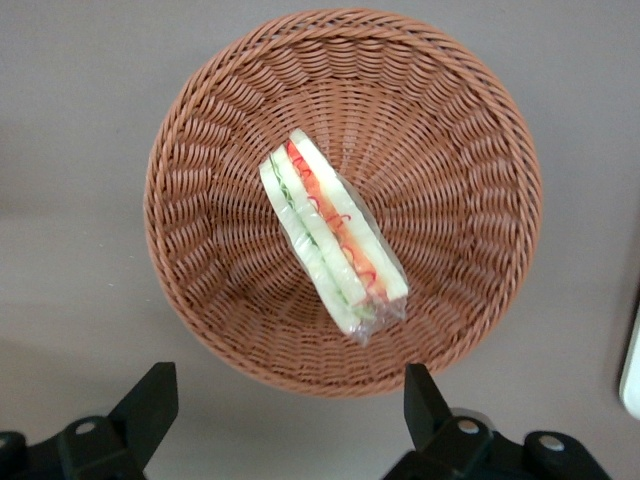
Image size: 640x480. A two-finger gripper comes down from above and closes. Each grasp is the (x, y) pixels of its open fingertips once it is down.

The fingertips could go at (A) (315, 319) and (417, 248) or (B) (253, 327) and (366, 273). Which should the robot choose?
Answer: A

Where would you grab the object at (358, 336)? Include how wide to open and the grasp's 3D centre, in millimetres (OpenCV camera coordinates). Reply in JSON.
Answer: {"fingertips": [[318, 328], [410, 224]], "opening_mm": 90, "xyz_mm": [25, 21, 245]}

